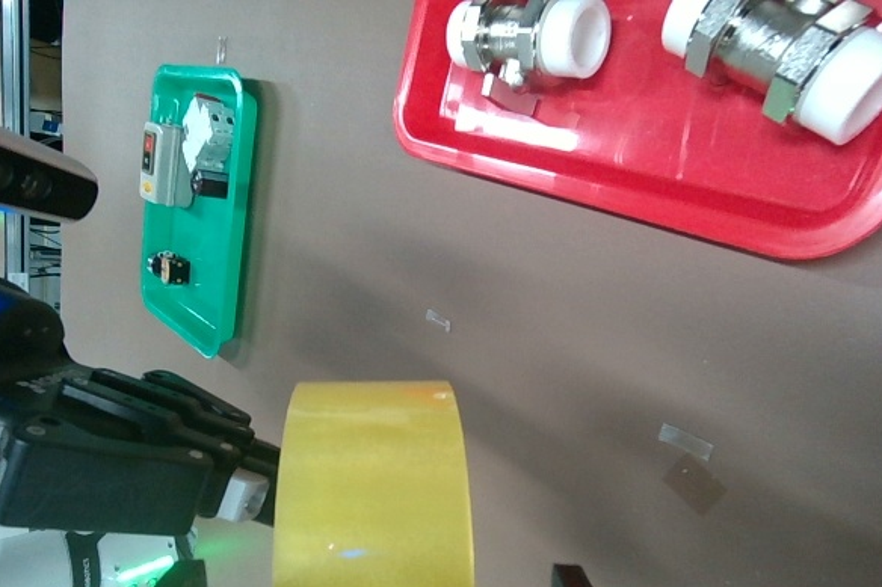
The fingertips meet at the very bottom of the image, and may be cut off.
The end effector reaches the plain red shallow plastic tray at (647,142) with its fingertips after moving 14 centimetres right, 17 centimetres up and 19 centimetres forward.
